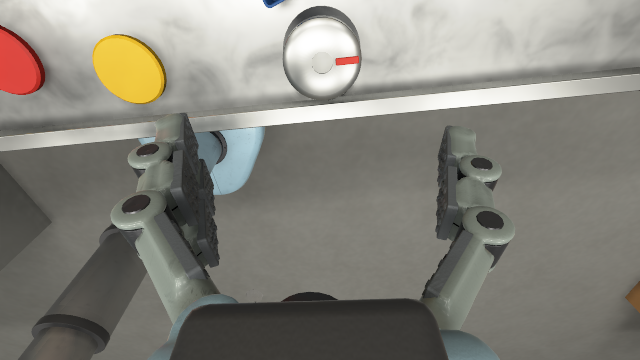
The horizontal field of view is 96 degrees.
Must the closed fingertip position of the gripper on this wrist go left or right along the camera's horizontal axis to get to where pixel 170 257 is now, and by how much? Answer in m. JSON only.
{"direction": "left", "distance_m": 0.037}

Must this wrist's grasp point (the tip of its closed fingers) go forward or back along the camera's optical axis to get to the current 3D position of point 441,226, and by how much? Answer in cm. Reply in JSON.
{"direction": "back", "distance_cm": 4.0}

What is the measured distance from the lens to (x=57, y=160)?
1.486m

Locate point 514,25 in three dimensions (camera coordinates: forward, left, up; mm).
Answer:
(366, -246, 195)

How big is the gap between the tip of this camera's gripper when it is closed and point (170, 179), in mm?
72

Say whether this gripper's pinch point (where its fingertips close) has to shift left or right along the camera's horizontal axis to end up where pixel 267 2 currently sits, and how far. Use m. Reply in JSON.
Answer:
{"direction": "left", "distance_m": 0.057}

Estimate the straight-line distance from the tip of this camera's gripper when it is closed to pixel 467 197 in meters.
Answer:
0.071

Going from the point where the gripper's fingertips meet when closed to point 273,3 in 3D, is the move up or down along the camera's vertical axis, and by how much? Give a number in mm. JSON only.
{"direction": "up", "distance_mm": 171}

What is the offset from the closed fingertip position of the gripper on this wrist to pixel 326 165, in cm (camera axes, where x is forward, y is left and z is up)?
(136.5, -3.4, 5.9)

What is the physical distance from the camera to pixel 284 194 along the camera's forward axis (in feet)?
5.320

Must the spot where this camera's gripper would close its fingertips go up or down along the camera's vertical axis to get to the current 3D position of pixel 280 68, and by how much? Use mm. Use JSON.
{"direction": "up", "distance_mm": 135}

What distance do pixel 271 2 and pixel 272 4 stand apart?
1.07 inches

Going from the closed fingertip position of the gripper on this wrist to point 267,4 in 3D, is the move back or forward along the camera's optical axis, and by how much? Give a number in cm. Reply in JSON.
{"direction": "forward", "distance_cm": 16.4}

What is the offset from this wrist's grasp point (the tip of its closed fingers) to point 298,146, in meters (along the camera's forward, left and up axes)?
(1.299, 0.107, 0.150)

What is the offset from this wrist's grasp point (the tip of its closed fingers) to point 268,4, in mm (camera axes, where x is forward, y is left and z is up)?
(166, 55, 172)

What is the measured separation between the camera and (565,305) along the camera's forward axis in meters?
2.285

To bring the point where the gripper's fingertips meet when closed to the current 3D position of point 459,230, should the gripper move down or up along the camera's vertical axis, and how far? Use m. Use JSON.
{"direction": "down", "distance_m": 0.034}

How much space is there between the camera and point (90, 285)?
1.848 feet
